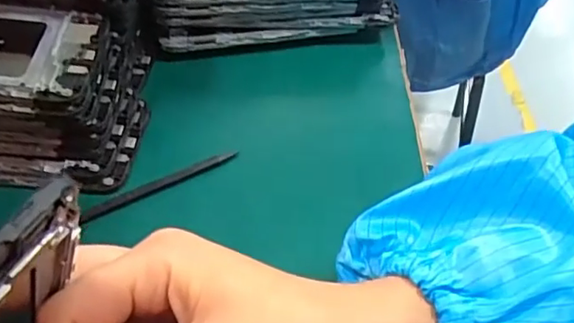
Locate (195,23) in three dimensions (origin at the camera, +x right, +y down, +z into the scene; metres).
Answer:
(-0.061, -0.092, 0.388)

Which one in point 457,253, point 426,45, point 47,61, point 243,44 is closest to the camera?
point 457,253

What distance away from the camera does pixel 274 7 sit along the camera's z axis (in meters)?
0.389

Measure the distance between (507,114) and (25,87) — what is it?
1454 mm

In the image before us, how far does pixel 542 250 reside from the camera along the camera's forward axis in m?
0.217

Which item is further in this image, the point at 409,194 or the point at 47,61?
the point at 47,61

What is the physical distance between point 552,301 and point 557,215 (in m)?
0.038

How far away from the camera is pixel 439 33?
893mm

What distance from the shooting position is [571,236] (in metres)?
0.218

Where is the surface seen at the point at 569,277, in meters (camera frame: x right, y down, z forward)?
(0.099, 0.040, 0.203)

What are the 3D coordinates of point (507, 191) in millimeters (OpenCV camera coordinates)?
(90, 12, 237)

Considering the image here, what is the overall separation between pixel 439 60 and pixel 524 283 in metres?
0.779

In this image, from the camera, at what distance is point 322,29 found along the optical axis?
402 millimetres

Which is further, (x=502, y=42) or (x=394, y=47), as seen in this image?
(x=502, y=42)

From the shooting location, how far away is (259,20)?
15.51 inches

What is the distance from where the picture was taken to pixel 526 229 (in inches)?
8.92

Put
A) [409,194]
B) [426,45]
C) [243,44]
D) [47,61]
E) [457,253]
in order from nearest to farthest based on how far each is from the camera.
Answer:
1. [457,253]
2. [409,194]
3. [47,61]
4. [243,44]
5. [426,45]

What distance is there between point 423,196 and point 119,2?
225 millimetres

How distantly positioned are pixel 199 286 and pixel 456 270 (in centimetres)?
9.4

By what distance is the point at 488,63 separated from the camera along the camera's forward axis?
0.983 metres

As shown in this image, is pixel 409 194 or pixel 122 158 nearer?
pixel 409 194

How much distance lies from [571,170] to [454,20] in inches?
26.03

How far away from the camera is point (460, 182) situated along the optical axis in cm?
23.9
